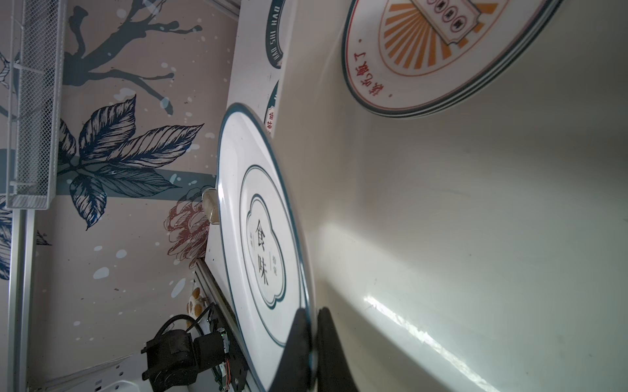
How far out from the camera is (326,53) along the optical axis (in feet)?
0.838

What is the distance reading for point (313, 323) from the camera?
0.268 ft

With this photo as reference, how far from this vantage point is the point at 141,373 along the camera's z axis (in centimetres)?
38.4

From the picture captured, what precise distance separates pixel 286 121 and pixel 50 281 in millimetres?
725

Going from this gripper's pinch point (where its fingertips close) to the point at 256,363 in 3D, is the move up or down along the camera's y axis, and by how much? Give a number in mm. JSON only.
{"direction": "down", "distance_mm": 71}

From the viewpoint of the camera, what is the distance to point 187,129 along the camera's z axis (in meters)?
0.640

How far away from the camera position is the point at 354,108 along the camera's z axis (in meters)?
0.271

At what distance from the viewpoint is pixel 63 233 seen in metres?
0.529

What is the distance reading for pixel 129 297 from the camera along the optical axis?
64.8 cm

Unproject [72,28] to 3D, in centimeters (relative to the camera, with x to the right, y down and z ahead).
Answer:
(-50.7, -32.6, 46.5)

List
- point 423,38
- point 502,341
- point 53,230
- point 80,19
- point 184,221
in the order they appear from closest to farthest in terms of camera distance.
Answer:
1. point 502,341
2. point 423,38
3. point 80,19
4. point 53,230
5. point 184,221

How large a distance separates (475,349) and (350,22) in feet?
1.037

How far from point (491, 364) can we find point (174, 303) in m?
0.852

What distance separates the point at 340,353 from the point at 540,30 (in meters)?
0.207

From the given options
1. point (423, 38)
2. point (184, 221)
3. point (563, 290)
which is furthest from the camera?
point (184, 221)

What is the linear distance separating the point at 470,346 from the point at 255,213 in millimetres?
192

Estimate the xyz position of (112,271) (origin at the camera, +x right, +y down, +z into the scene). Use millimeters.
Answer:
(-550, 200, 606)

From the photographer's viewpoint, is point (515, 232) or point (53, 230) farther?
point (53, 230)

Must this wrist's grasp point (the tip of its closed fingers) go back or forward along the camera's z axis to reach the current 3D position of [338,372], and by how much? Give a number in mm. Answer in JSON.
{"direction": "back", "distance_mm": 33}

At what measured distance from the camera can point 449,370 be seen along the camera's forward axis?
18.2 centimetres

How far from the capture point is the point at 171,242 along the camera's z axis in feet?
2.247

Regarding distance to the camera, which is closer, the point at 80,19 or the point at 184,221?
the point at 80,19

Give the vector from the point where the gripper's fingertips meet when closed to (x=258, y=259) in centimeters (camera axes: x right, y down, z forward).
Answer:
(-4.2, -0.3, 7.5)

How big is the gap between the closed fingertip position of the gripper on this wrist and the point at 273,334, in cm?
7.9

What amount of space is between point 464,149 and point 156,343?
1.875 ft

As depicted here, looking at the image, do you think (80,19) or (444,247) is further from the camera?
(80,19)

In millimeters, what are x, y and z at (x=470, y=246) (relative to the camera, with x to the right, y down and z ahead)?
(125, 39, 173)
